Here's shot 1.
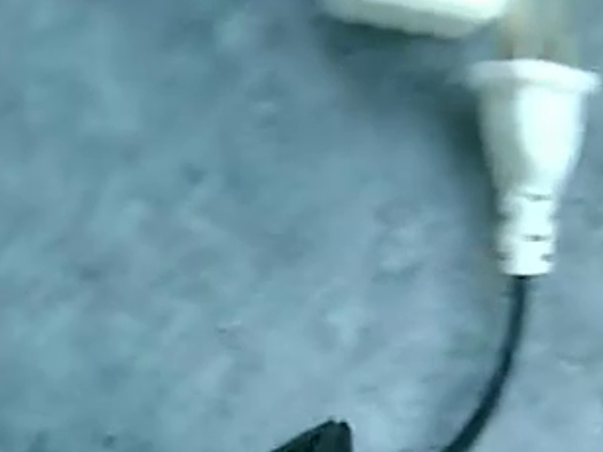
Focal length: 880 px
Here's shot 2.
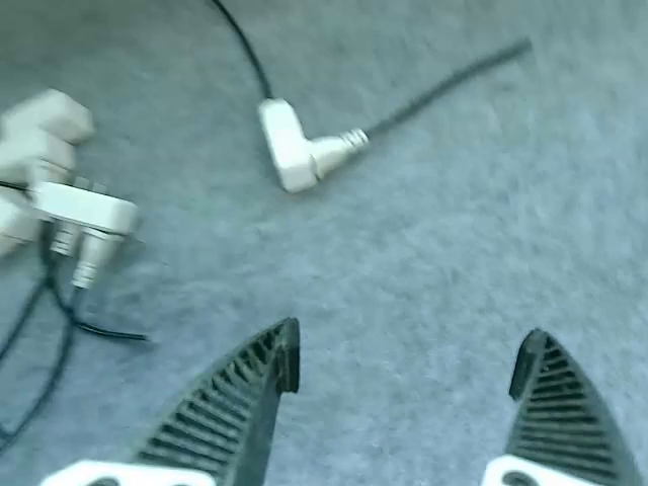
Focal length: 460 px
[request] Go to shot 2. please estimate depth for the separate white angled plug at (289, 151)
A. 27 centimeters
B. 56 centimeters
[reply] A.
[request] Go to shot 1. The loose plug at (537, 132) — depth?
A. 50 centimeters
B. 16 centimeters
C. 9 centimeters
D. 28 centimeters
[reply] B.
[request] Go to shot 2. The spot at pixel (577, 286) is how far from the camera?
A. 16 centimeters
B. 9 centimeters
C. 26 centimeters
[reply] C.
